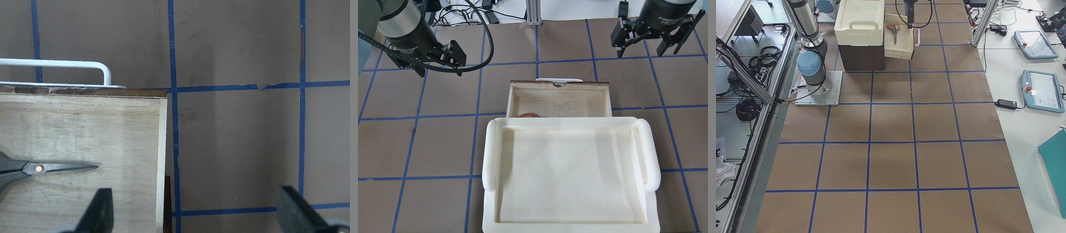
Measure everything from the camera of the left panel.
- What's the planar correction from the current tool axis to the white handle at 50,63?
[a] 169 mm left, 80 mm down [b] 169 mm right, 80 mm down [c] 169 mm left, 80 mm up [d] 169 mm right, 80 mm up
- [c]
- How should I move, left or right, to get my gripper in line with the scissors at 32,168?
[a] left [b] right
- [a]
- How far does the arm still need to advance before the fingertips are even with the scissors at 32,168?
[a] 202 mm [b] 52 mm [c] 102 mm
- [a]
